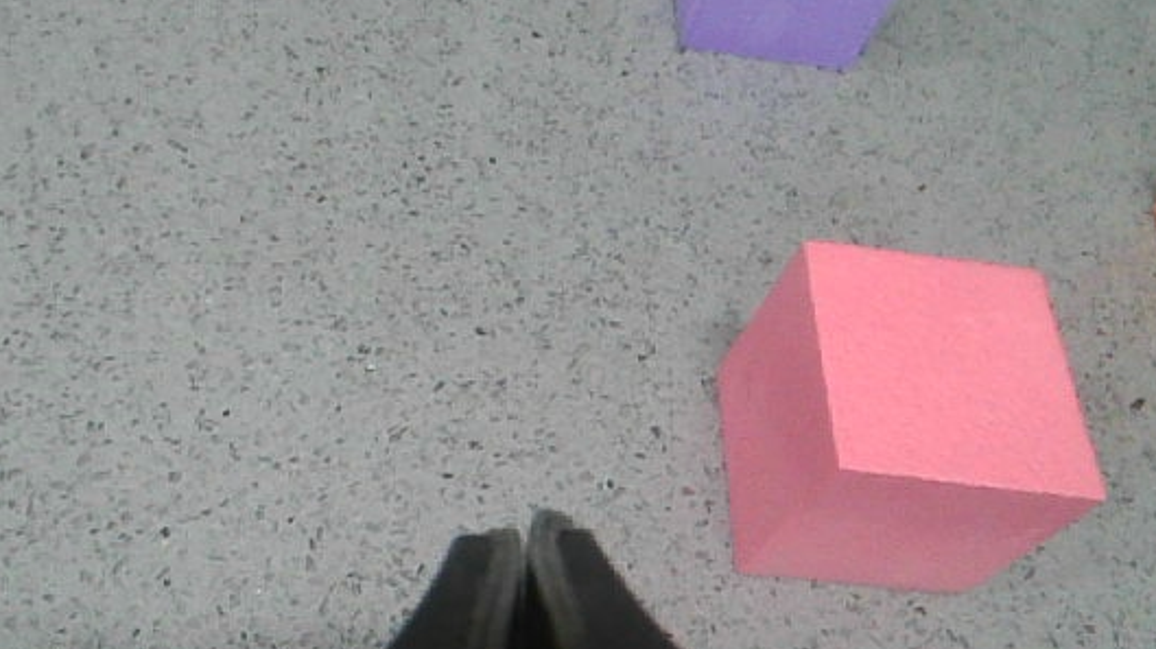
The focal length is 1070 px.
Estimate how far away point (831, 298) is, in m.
0.238
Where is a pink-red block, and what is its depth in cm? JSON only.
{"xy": [905, 435], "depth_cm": 22.2}
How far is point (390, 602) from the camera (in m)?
0.243
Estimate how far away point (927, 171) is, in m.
0.352
